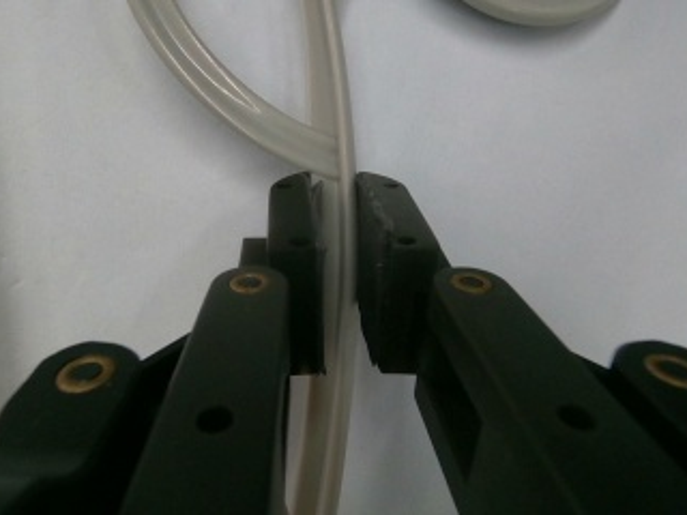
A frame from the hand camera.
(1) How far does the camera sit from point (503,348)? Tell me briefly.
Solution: Maybe 6.6 cm.
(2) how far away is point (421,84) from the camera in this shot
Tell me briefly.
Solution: About 14.1 cm from the camera.
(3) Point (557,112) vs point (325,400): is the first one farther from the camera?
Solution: Yes
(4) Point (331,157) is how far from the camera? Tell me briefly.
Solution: Approximately 11.5 cm.
